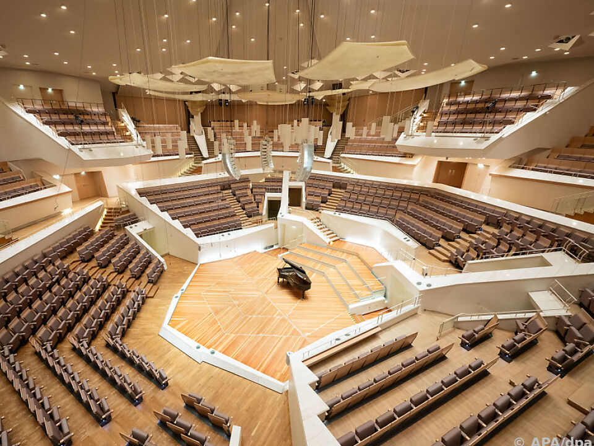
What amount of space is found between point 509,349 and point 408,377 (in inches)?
71.4

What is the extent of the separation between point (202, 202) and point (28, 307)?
6565 mm

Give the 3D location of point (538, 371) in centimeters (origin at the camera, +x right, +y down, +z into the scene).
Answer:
(380, 234, 420)

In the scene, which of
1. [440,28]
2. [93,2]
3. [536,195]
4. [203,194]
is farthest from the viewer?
[203,194]

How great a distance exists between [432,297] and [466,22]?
679 cm

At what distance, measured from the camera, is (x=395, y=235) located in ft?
30.3

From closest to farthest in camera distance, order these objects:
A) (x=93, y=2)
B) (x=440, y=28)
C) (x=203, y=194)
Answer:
(x=93, y=2)
(x=440, y=28)
(x=203, y=194)

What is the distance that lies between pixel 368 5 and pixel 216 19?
12.6 ft

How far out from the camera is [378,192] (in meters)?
11.8

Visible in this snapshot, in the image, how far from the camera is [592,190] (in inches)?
304

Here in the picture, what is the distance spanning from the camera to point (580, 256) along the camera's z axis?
235 inches

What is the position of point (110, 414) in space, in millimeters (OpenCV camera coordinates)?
(-2767, 2841, 3967)

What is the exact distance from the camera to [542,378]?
13.4 ft

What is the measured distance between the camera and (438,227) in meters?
9.14

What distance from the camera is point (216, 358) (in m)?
5.36

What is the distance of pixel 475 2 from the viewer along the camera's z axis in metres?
5.75

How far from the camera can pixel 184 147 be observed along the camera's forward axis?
22.2 feet

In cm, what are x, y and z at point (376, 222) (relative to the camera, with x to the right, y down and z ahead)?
(303, -4, 1020)

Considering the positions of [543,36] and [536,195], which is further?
[536,195]

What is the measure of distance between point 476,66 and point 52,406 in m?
8.32

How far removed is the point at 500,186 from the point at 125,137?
15832 millimetres

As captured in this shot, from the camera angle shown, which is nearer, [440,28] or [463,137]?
[440,28]

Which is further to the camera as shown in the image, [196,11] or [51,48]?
[51,48]
